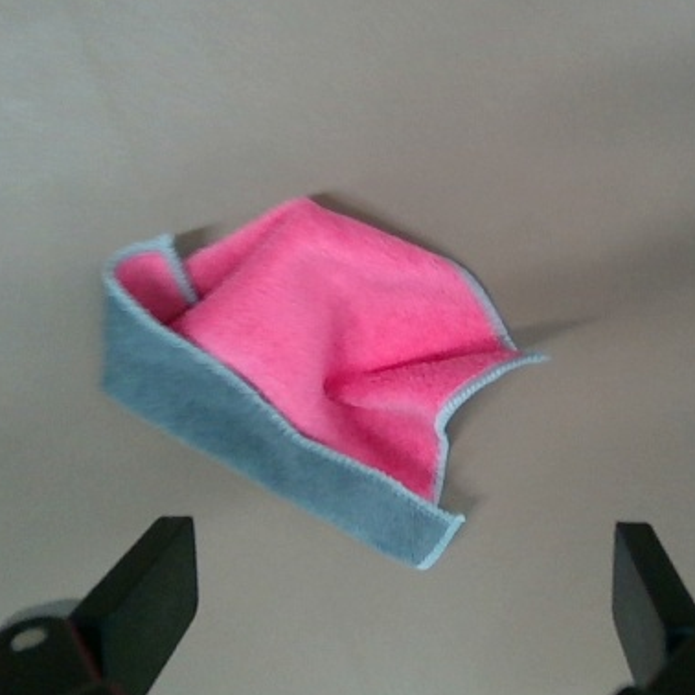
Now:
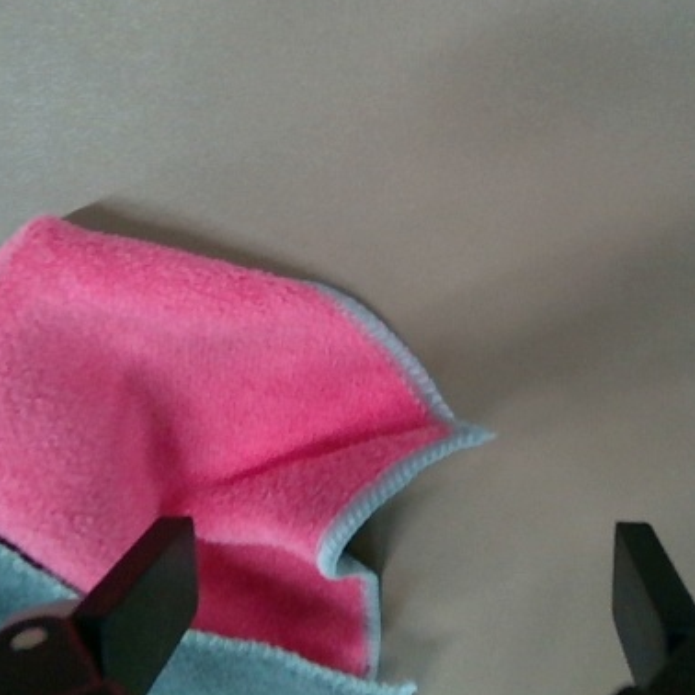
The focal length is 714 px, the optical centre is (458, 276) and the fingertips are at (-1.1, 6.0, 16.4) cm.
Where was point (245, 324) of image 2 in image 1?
[407, 277]
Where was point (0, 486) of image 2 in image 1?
[263, 349]
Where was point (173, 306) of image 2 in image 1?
[372, 261]
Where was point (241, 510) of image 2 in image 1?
[379, 389]
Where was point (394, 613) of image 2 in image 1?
[453, 473]
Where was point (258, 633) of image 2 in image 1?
[379, 465]
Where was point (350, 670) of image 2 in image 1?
[428, 498]
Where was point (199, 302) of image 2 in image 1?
[386, 260]
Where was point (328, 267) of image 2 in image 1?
[456, 249]
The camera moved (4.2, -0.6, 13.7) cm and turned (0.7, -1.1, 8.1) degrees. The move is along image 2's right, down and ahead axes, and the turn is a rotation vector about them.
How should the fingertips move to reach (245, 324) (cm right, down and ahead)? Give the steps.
Match in image 1: (407, 277)
Lens distortion: small
Without the rotation = (407, 277) rotated by (-0.7, 1.1, -8.1) degrees = (422, 292)
Shift in x = 422 - 245 = 177 px
Pixels from centre = 422 - 458 = -36 px
Depth = (focal length * move right - pixels from centre * move ahead) / shift = (714 * 4.2 - (-36) * 13.7) / 177 = (2998.8 - (-493.2)) / 177 = 3492 / 177 = 19.7 cm
Right of the camera = (x - centre x) * depth / focal length = (245 - 458) * 19.7 / 714 = -5.9 cm
Down from the camera = (y - centre y) * depth / focal length = (324 - 276) * 19.7 / 714 = 1.3 cm
From the fingertips = (right, down, depth) - fingertips = (-5.9, 1.3, 19.7) - (-1.1, 6.0, 16.4) = (-4.8, -4.7, 3.3) cm
Is that point where the fingertips would close? no
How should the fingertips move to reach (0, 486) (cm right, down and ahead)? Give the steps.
Match in image 1: (263, 349)
Lens distortion: small
Without the rotation = (263, 349) rotated by (-0.7, 1.1, -8.1) degrees = (290, 383)
Shift in x = 290 - 0 = 290 px
Pixels from centre = 290 - 458 = -168 px
Depth = (focal length * move right - pixels from centre * move ahead) / shift = (714 * 4.2 - (-168) * 13.7) / 290 = (2998.8 - (-2301.6)) / 290 = 5300.4 / 290 = 18.3 cm
Right of the camera ≈ -11.9 cm
Down from the camera ≈ 5.4 cm
From the fingertips = (right, down, depth) - fingertips = (-11.9, 5.4, 18.3) - (-1.1, 6.0, 16.4) = (-10.8, -0.6, 1.9) cm
Is that point where the fingertips would close? no
